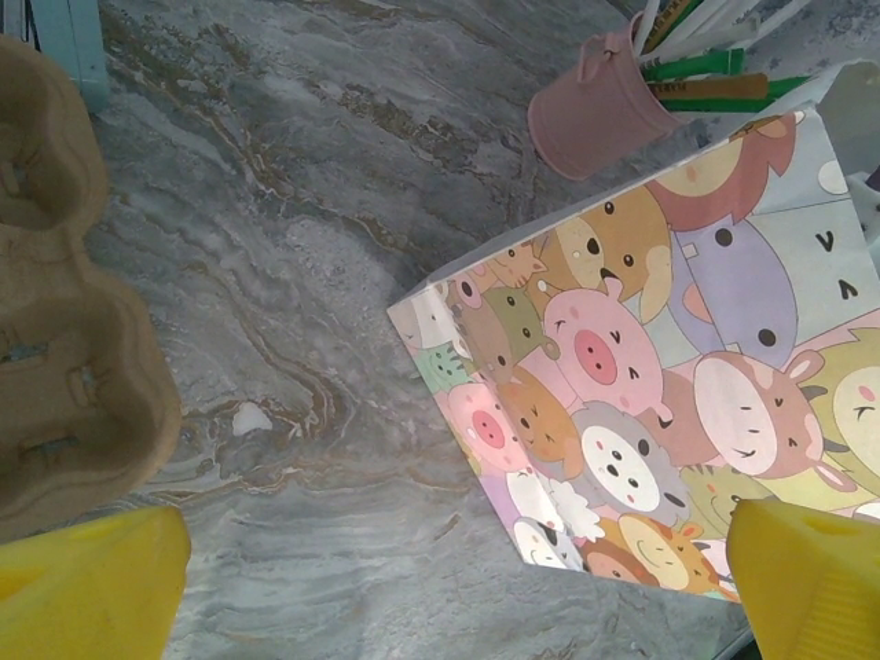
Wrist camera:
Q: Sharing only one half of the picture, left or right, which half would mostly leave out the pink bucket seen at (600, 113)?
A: Left
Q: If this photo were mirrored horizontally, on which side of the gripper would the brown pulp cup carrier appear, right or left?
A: Right
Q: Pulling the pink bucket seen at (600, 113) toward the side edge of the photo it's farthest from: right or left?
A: Left
